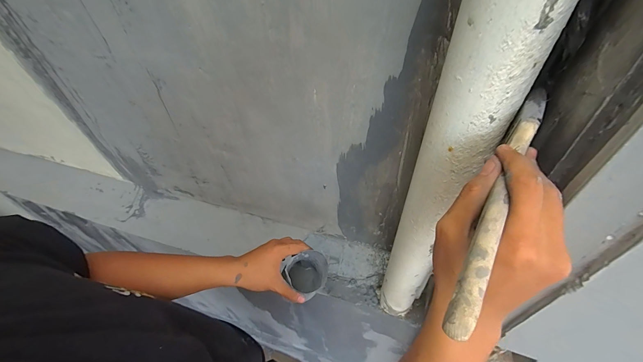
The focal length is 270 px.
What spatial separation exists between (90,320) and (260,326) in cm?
115.7

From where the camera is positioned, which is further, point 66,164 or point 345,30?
point 66,164

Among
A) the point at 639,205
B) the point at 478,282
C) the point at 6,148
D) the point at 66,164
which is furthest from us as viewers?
the point at 6,148

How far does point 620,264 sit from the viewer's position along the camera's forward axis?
0.207 meters

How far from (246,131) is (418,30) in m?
0.365

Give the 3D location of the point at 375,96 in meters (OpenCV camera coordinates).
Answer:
(0.083, -0.131, 0.421)

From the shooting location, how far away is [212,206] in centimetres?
85.4

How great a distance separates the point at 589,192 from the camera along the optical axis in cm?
19.0

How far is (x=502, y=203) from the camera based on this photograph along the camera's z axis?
184mm

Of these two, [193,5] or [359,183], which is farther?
[359,183]

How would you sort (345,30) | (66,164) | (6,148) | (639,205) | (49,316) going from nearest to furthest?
(639,205) < (49,316) < (345,30) < (66,164) < (6,148)

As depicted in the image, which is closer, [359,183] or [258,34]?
[258,34]

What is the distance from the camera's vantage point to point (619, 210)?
19.0 centimetres

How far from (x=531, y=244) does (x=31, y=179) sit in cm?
148.4

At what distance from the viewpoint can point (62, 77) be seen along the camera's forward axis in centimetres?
64.3

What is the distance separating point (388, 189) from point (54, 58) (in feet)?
2.563

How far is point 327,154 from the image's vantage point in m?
0.543

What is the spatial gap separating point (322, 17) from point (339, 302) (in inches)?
24.54

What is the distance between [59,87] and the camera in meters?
0.676

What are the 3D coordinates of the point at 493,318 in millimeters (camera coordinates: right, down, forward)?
(130, 104, 206)

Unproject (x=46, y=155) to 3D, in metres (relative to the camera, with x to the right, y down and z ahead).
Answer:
(-1.036, -0.095, 1.027)

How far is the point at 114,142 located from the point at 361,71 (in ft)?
2.464

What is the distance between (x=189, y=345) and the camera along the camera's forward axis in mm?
308
